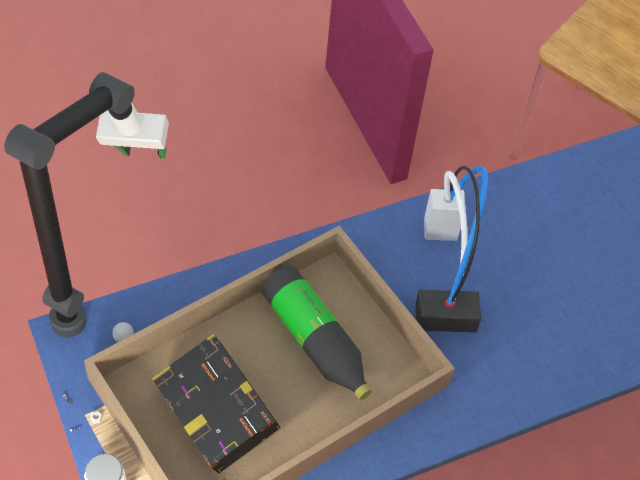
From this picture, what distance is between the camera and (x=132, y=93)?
2105mm

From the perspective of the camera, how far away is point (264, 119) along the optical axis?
3651 mm

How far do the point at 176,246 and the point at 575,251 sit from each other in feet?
4.09

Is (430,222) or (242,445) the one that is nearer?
(242,445)

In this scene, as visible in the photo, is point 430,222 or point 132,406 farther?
point 430,222

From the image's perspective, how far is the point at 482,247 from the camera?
257.4 cm

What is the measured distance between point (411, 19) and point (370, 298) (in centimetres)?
97.1

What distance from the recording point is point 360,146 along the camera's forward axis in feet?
11.86

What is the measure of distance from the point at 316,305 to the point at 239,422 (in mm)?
296

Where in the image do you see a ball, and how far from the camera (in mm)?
(122, 331), 2358 mm

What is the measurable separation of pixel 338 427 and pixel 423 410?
0.17 m

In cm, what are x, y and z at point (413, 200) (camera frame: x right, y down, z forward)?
(20.8, -8.8, 263.4)

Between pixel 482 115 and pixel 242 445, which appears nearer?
pixel 242 445

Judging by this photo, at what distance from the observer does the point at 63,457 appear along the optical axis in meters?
3.00

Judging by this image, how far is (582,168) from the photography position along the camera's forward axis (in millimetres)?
2714

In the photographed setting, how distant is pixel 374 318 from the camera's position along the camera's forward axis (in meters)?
2.46

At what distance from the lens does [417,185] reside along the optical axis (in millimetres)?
3545

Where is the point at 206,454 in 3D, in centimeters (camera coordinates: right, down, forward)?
(-21.1, 39.9, 220.2)
